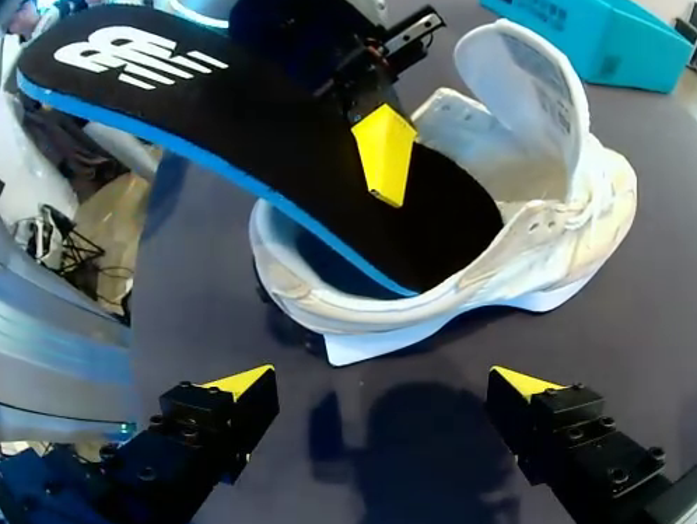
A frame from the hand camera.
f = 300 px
* **the point at (468, 385) depth (from camera):** 17.2 cm
* **farther of the point at (146, 378) and the point at (346, 474):** The point at (146, 378)
* **more remote of the point at (312, 404) and the point at (585, 395):** The point at (312, 404)
* **true distance the point at (585, 395) to the point at (216, 208):** 32.5 cm
* **the point at (216, 208) camera range:** 28.6 cm
* **distance from the point at (468, 385) to the point at (346, 474):** 10.5 cm
